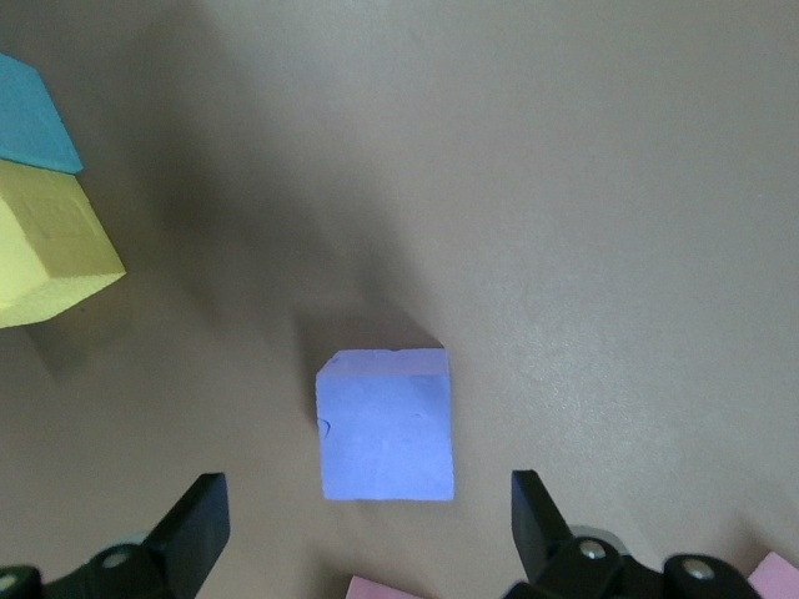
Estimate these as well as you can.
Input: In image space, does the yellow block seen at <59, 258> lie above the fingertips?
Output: Yes.
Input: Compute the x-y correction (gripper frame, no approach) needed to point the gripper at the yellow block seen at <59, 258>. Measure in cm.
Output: Move the gripper 15.4 cm left and 7.2 cm up.
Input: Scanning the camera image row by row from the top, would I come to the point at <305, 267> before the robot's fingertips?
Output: Yes.
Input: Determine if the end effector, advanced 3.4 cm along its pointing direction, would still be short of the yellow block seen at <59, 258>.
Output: yes
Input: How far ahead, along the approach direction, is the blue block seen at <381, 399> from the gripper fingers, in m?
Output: Still 0.052 m.
